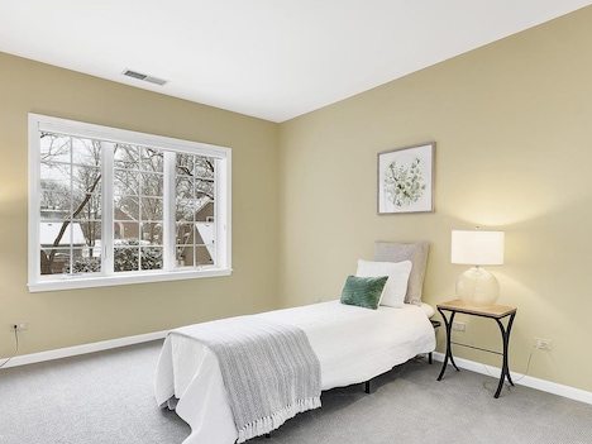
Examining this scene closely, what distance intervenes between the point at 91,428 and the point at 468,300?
2.89 metres

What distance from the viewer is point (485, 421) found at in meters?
2.42

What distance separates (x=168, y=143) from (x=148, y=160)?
302 millimetres

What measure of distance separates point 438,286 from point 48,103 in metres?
4.18

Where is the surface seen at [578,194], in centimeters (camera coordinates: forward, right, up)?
(276, 211, 21)

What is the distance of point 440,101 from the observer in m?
3.68

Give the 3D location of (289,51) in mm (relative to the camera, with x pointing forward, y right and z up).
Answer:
(3525, -57, 1549)

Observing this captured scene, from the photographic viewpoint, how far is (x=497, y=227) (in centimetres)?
322

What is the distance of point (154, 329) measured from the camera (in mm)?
4451

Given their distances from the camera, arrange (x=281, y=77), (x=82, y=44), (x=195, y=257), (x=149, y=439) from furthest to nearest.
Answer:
(x=195, y=257) → (x=281, y=77) → (x=82, y=44) → (x=149, y=439)

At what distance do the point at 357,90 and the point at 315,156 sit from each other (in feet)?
3.29

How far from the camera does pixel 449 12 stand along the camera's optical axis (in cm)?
286

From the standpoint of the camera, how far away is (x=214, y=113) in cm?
502

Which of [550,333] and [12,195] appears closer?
[550,333]

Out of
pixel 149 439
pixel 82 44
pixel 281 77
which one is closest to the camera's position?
pixel 149 439

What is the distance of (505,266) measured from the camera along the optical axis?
3.17 metres

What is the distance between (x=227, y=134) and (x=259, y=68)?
141cm

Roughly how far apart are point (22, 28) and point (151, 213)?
6.71 feet

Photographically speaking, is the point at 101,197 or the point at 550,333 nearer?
the point at 550,333

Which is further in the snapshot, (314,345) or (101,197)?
(101,197)

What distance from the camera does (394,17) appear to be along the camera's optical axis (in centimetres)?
295

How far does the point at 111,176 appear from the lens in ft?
14.0

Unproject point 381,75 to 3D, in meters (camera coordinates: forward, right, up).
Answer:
(4.03, 0.90, 1.54)
